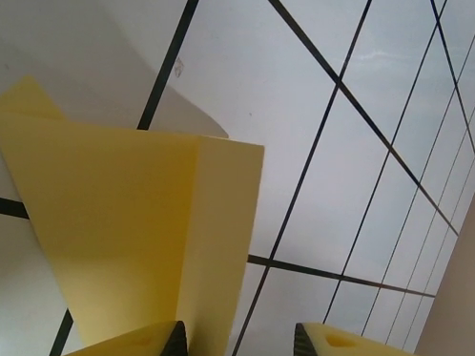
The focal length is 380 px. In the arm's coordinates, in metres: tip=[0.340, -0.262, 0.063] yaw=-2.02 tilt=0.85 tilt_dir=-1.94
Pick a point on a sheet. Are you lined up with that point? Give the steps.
Sheet: at (121, 218)
Where the gripper would land if it went straight down: (135, 271)
Offset right in the image ≈ -0.002 m
Offset up in the image ≈ 0.019 m
Image right, in the arm's axes = (cos(yaw), sin(yaw)) = (cos(-2.02), sin(-2.02)) = (-0.434, -0.901)
Image up, in the arm's axes = (-sin(yaw), cos(yaw)) = (0.901, -0.434)
Move = offset right * image right + offset up * image up = -0.002 * (-0.434, -0.901) + 0.019 * (0.901, -0.434) = (0.018, -0.006) m
Goal = tip + move = (0.340, -0.262) + (0.018, -0.006) = (0.358, -0.268) m
Length of the move = sqrt(0.018^2 + (-0.006)^2) = 0.019 m
Lined up (within 0.02 m)? 0.019 < 0.02, so yes
